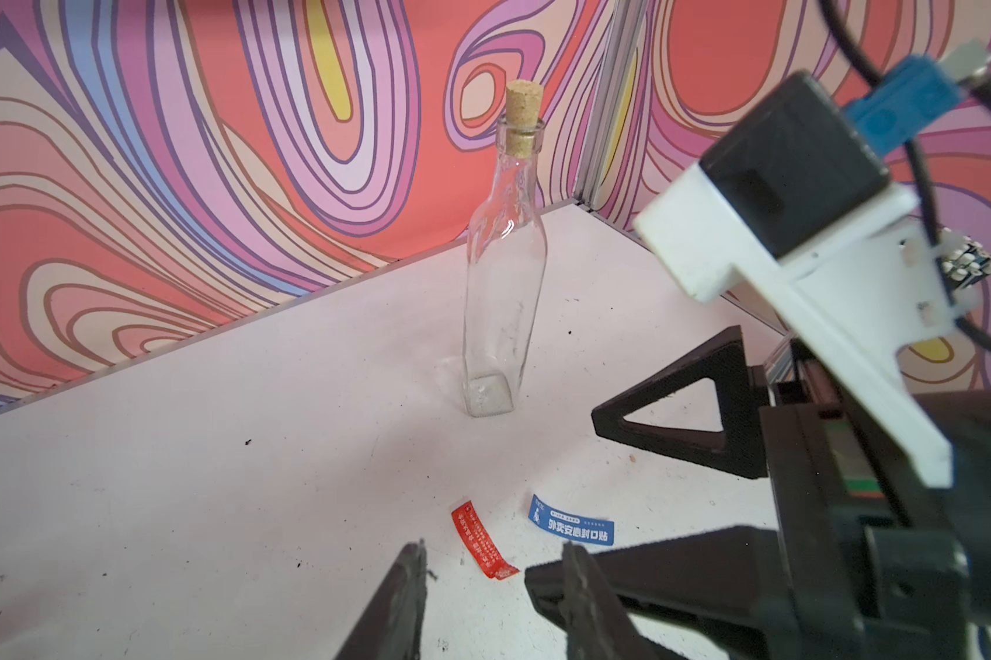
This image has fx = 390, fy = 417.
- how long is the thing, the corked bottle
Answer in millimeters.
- 279 millimetres
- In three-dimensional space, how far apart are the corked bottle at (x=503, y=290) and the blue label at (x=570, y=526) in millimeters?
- 198 millimetres
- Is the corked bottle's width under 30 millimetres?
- nope
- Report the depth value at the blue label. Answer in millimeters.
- 338 millimetres
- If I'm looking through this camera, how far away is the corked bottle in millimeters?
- 302 millimetres
